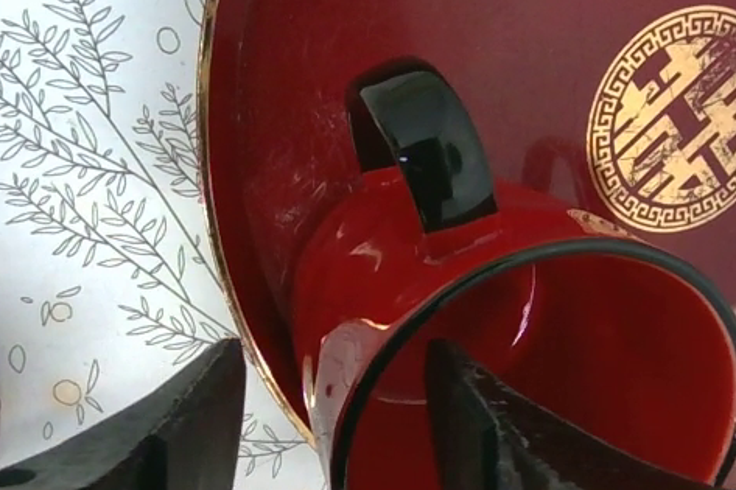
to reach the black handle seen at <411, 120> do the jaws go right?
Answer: yep
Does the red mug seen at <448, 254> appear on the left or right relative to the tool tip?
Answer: right
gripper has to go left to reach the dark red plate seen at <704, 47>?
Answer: nope
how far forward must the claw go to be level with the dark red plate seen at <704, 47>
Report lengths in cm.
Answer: approx. 10.0 cm
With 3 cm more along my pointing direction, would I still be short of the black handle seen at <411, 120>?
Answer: nope
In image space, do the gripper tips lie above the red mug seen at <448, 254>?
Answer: nope
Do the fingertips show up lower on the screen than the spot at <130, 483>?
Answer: nope
